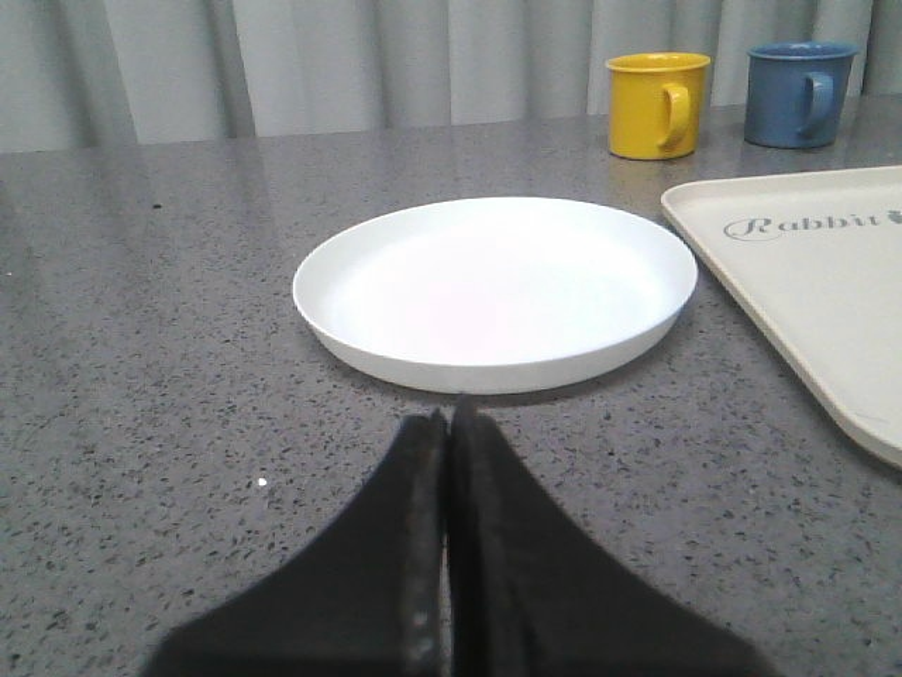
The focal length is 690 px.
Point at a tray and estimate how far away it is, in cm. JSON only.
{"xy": [804, 247], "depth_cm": 36.5}
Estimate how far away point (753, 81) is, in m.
0.550
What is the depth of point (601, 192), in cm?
48.3
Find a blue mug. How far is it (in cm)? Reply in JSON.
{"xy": [797, 78], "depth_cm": 51.6}
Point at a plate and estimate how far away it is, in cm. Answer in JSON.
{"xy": [484, 295], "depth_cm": 34.1}
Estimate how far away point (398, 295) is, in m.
0.346
